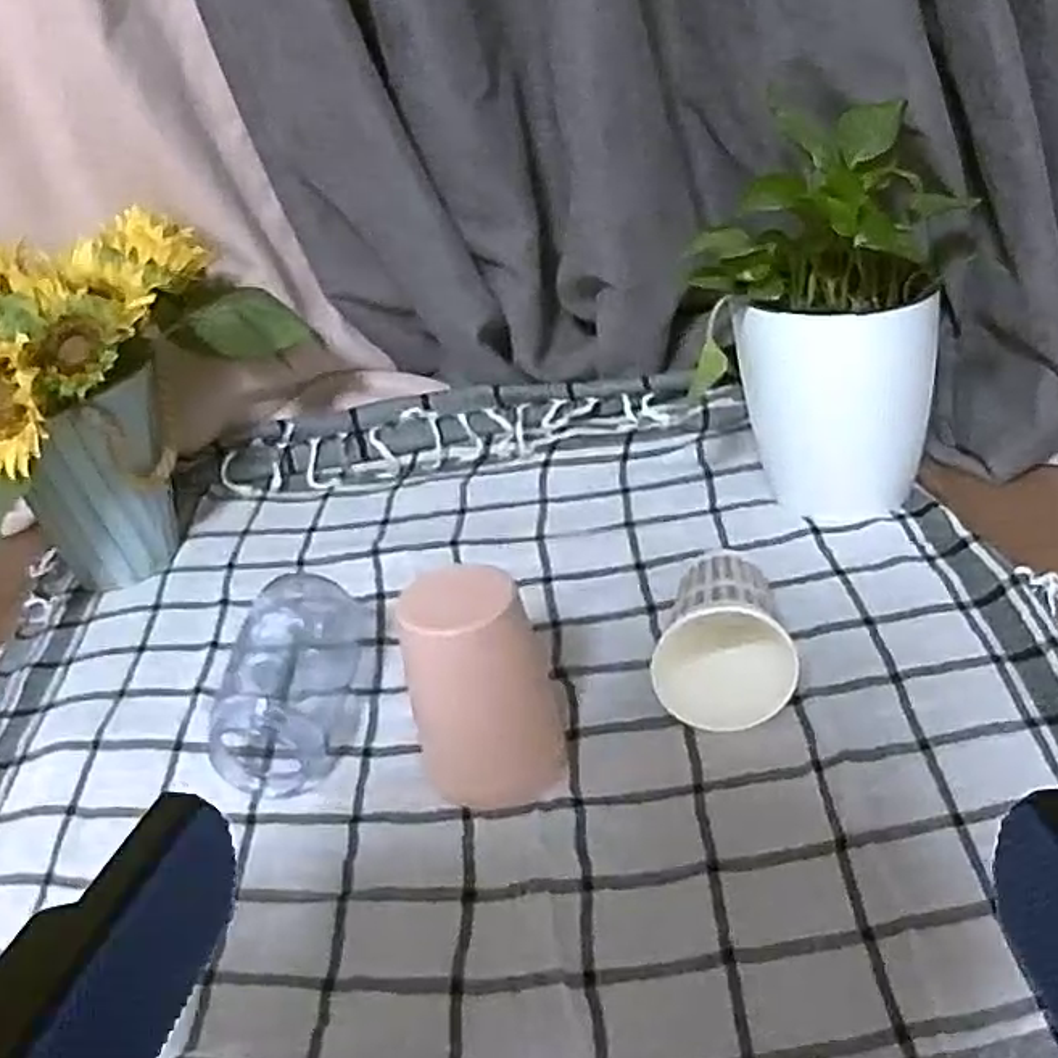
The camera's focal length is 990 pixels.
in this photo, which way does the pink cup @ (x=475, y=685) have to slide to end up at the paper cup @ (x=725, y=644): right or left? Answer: Right.
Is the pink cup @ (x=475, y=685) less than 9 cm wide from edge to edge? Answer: Yes.
